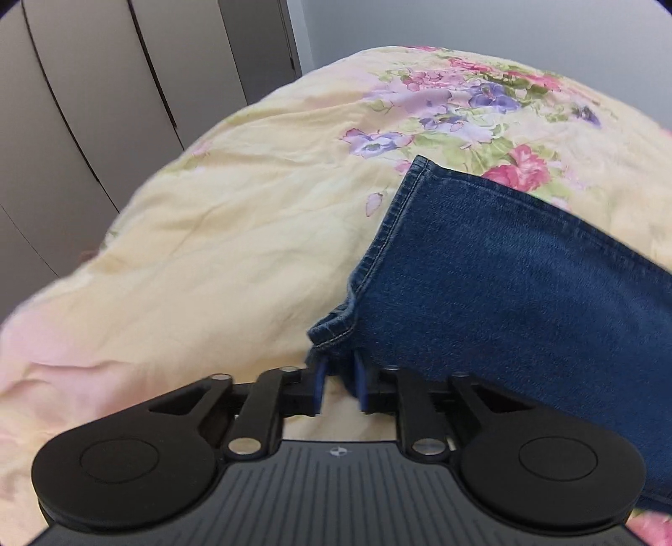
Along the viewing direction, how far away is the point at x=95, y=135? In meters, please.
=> 0.892
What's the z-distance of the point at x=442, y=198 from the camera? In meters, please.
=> 0.219
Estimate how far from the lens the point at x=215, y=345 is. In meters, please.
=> 0.172
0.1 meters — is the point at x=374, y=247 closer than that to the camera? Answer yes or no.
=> No
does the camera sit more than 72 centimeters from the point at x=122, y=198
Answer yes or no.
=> Yes
